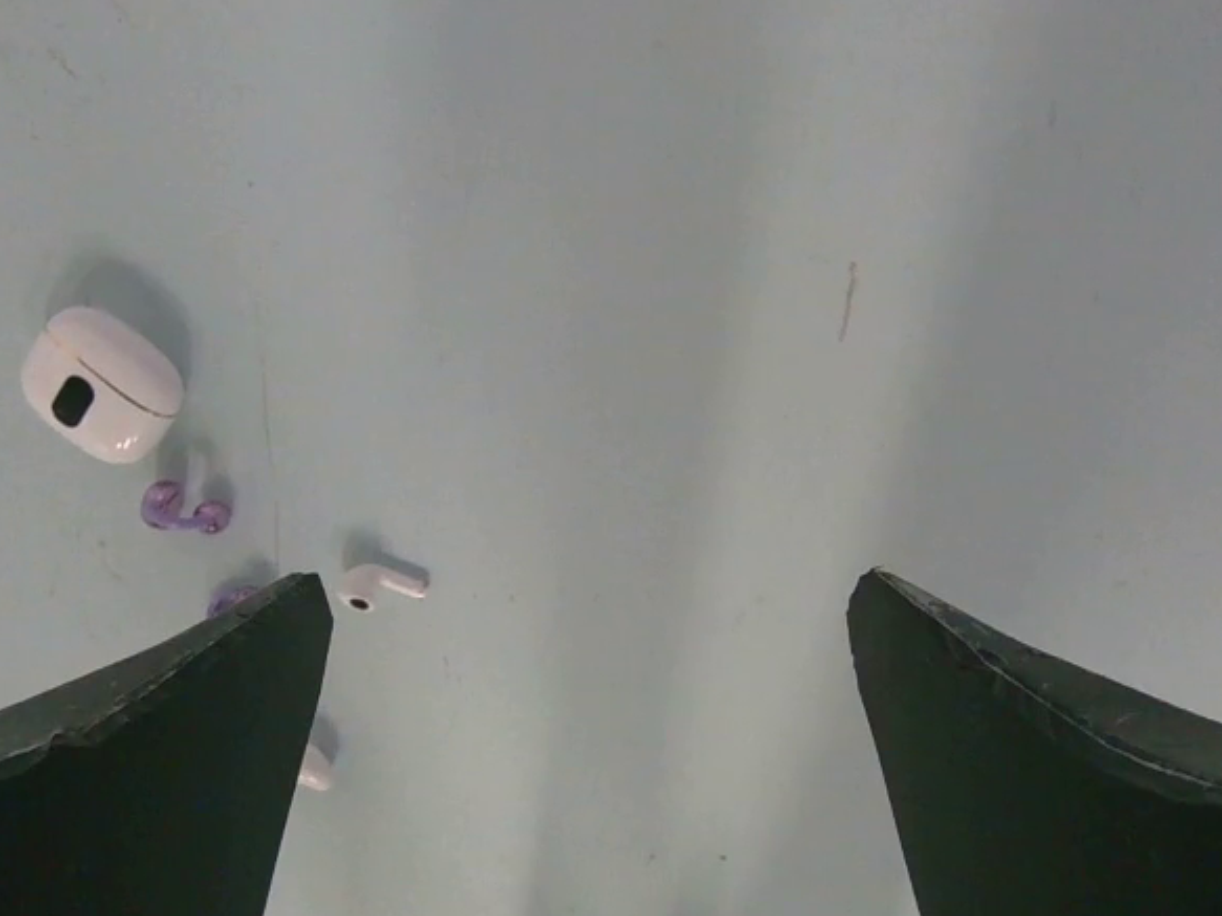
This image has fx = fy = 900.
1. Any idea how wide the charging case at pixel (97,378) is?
Approximately 2.1 inches.
